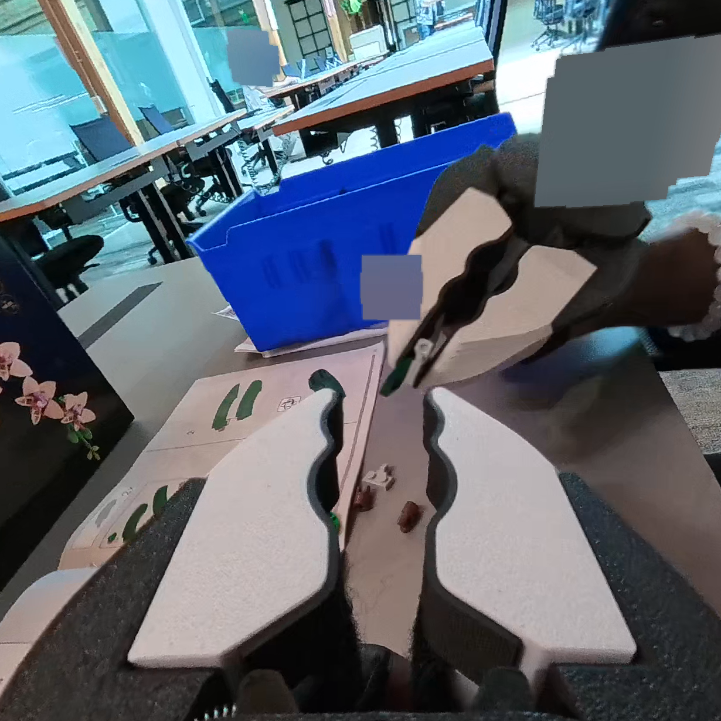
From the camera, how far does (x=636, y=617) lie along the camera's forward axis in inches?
2.37

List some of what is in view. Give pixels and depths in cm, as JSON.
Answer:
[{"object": "blue bin", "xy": [308, 266], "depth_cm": 37.4}, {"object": "paper instruction sheet", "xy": [247, 412], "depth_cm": 35.8}]

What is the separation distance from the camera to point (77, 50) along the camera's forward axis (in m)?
4.136

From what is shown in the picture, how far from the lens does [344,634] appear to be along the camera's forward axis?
178 mm

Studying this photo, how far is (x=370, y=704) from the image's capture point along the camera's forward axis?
5.97 inches

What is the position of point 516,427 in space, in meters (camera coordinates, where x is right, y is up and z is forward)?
(0.089, -0.041, 0.258)

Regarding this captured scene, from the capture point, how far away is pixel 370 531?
224 millimetres

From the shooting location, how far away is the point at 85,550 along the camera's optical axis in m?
0.271

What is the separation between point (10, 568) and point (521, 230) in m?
0.337

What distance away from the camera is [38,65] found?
16.788 ft

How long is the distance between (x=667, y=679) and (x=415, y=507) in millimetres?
173

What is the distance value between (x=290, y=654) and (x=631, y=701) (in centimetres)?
4.5

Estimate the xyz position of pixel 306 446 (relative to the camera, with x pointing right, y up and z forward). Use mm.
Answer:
(-11, -20, 102)

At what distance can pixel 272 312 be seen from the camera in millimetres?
399
